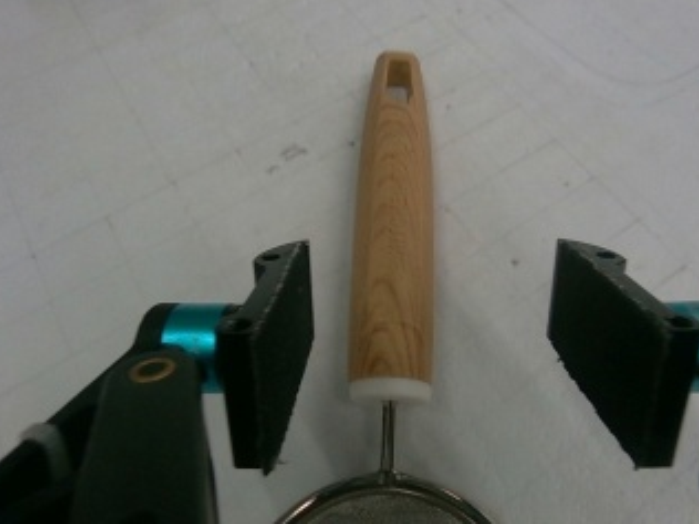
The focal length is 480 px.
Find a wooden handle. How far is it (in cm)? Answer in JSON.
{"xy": [390, 286], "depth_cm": 12.4}
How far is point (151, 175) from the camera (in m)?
0.165
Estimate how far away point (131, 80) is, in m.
0.184
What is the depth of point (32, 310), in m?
0.144
